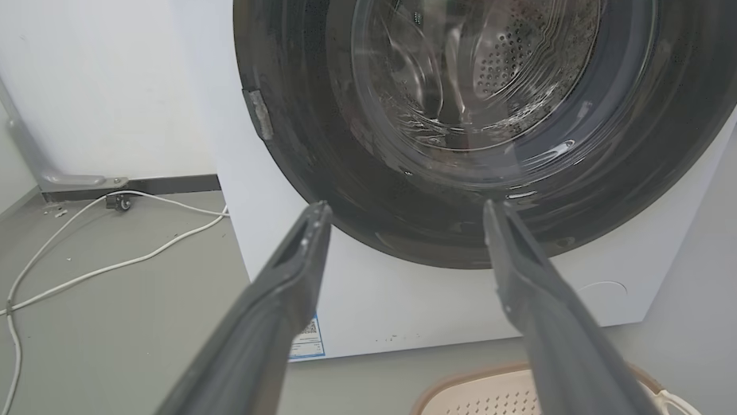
Operator: Please compare the basket @ (460,407) and the point at (19,63) and say which is nearer to the camera.
Robot: the basket @ (460,407)
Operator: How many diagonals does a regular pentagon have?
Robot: A regular pentagon has five diagonals.
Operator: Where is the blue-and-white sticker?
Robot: It is on the lower left part of the washing machine's white front.
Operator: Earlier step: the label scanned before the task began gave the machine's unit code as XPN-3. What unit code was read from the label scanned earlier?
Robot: XPN-3
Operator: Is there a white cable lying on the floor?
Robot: Yes, a white cable runs across the floor on the left.
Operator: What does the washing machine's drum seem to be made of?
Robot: The drum seems to be made of shiny metal.
Operator: Find the depth of the point at (155,178).
Robot: about 120.2 cm
